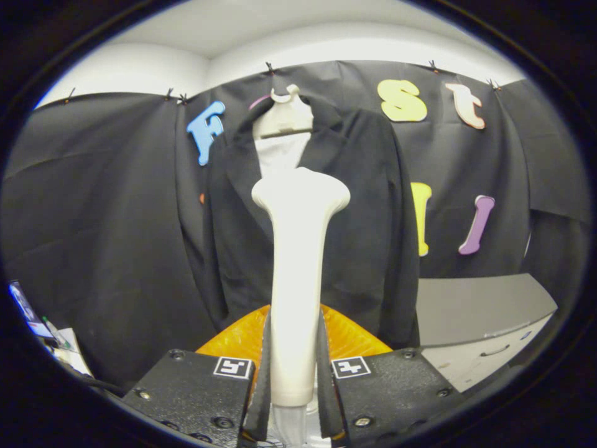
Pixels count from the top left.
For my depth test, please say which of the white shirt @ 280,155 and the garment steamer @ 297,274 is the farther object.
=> The white shirt.
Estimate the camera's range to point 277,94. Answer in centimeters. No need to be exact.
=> Around 36 centimeters.
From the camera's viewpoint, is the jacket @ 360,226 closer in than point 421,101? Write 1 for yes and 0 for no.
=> 1
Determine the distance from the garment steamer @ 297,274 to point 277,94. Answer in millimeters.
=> Around 440 millimeters.
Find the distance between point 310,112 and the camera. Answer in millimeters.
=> Around 347 millimeters.
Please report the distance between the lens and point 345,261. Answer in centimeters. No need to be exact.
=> Around 32 centimeters.
